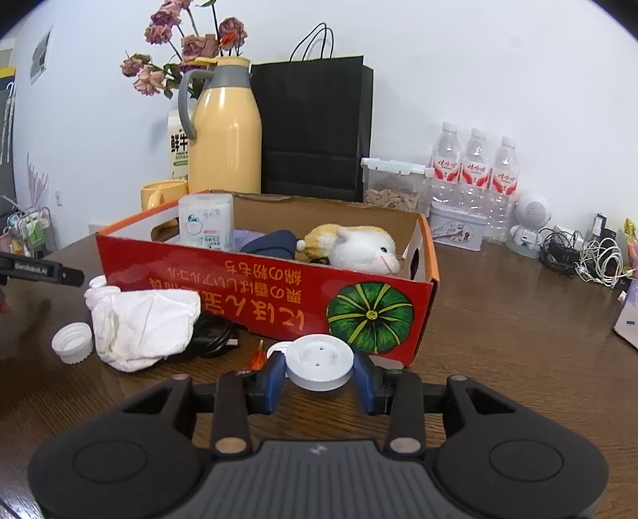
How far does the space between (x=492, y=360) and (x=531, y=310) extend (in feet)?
0.479

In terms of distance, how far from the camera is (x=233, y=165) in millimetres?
463

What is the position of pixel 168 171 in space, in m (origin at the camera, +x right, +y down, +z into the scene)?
(-0.478, -0.366, 0.796)

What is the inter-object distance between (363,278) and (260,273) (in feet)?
0.237

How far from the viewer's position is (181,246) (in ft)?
0.707

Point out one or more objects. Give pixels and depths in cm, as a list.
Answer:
- red cardboard box (279, 285): 20.7 cm
- white round disc (320, 361): 12.9 cm

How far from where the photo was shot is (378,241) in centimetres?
25.9

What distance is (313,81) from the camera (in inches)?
18.44

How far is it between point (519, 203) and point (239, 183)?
54.6 cm

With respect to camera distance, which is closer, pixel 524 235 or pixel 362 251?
pixel 362 251

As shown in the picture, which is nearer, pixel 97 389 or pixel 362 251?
pixel 97 389

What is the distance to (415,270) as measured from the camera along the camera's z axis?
0.907ft

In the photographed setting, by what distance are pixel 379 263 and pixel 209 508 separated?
9.04 inches

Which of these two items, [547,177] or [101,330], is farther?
[547,177]

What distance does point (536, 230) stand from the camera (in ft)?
1.603

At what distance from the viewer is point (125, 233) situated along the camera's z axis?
285 mm

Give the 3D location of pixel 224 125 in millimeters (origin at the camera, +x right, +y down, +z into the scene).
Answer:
(-159, -271, 425)

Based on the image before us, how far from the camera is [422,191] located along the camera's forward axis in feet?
1.610
